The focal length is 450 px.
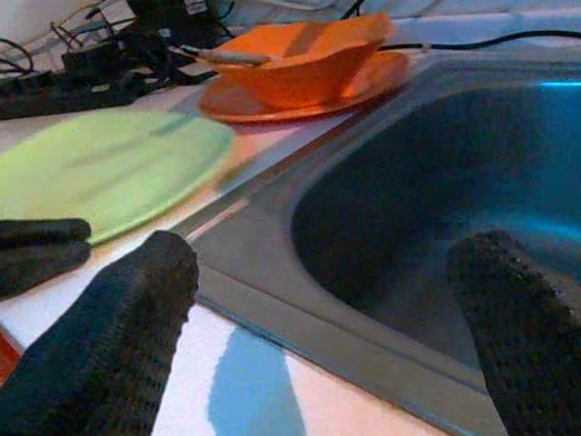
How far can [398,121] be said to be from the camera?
392mm

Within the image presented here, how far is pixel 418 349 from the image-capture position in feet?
0.570

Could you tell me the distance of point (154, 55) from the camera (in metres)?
0.622

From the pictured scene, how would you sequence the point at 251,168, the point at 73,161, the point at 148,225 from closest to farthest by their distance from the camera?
the point at 148,225 < the point at 251,168 < the point at 73,161

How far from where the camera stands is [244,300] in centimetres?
21.5

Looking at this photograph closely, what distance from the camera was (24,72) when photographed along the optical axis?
69.6 cm

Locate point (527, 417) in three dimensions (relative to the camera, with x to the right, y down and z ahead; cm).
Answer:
(4.0, 3.4, 7.5)

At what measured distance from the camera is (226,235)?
0.267 meters

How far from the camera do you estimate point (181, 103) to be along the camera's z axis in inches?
21.16

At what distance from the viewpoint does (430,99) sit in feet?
1.369

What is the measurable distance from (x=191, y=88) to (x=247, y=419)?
51.1cm

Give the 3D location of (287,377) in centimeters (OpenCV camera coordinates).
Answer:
(-0.2, 6.3, 17.6)

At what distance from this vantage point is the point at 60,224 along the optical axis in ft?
0.864

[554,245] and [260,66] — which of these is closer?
[260,66]

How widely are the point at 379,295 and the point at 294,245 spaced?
0.179 m

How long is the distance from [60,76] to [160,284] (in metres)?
0.621

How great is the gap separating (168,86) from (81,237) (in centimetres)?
39.9

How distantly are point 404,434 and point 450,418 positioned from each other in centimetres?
1.6

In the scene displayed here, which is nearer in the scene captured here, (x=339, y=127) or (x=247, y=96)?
(x=339, y=127)

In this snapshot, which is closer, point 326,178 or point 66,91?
point 326,178

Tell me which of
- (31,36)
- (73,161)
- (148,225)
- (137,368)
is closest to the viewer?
(137,368)

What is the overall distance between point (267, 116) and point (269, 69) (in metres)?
0.052

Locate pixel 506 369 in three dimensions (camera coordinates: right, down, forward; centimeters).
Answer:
(3.9, 2.8, 8.1)
